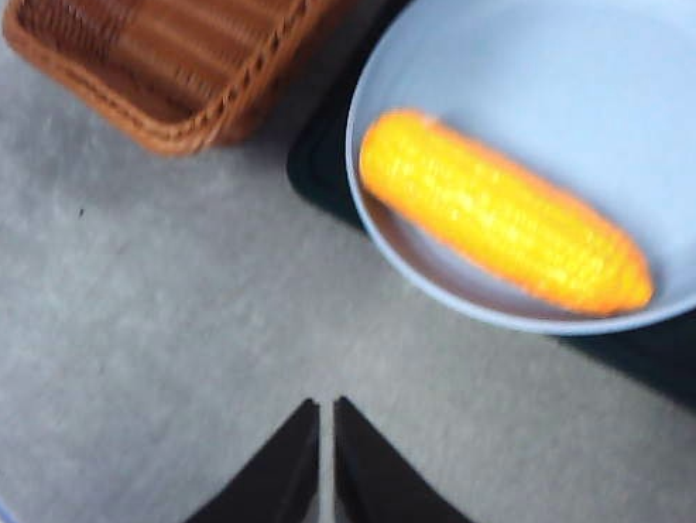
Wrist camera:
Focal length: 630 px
Question: Tell me if the surface at column 235, row 67 is farther away than the surface at column 671, row 171.
[A] Yes
[B] No
Answer: [A]

Question: Estimate the real-world distance between the surface at column 511, row 444 and the surface at column 342, row 71.
[A] 21.7 centimetres
[B] 31.2 centimetres
[C] 44.9 centimetres
Answer: [A]

Question: The surface at column 57, row 269 is how far from the camera?
[A] 21.3 centimetres
[B] 37.6 centimetres
Answer: [B]

Question: How far back from the lens is the surface at column 549, row 388?
[A] 40.3 centimetres
[B] 58.4 centimetres
[C] 27.8 centimetres
Answer: [C]

Question: Estimate how far from the lens the surface at column 511, row 444 is.
[A] 18.2 centimetres
[B] 27.4 centimetres
Answer: [B]

